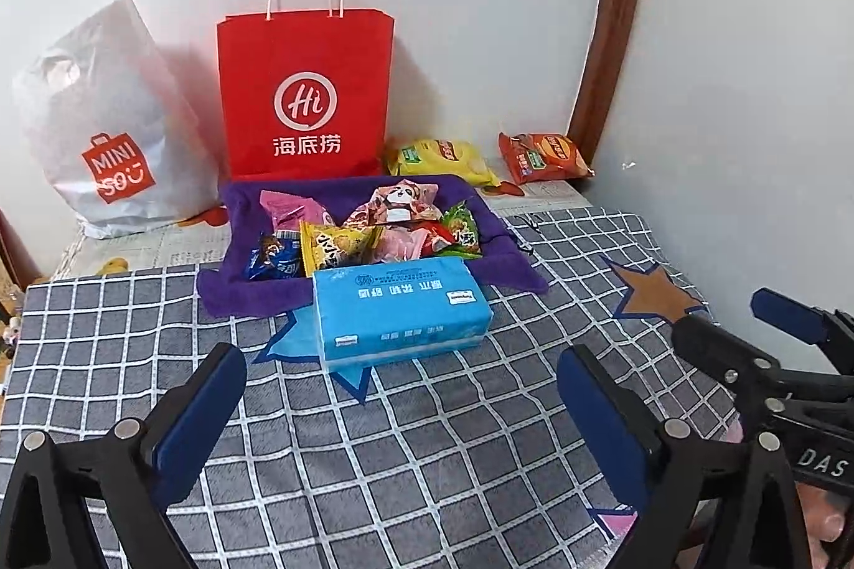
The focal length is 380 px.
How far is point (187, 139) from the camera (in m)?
0.442
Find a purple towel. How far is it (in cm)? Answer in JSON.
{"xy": [226, 294], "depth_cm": 35.4}
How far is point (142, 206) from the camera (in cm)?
44.3
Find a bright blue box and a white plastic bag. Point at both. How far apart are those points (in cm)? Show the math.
Bright blue box: at (375, 313), depth ≈ 32.5 cm
White plastic bag: at (109, 125), depth ≈ 35.3 cm
Offset in the image plane ≈ 39.2 cm
Depth offset = 35.3 − 32.5 = 2.8 cm
Straight-line distance = √(offset in the image plane² + depth offset²) = √(39.2² + 2.8²) = 39.3 cm
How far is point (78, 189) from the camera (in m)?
0.385
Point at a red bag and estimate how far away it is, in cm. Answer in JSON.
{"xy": [302, 77], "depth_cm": 45.8}
